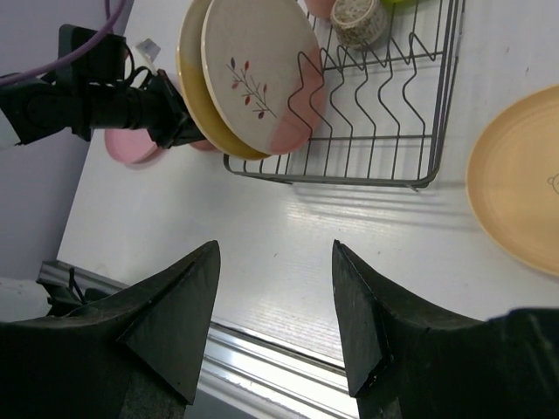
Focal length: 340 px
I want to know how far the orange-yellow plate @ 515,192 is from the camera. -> 14.2 inches
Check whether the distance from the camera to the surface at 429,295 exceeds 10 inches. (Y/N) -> Y
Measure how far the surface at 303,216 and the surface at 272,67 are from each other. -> 7.8 inches
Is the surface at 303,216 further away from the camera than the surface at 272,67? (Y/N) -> Y
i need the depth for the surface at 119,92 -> 17.3 inches
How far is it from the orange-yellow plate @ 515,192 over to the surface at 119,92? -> 19.1 inches
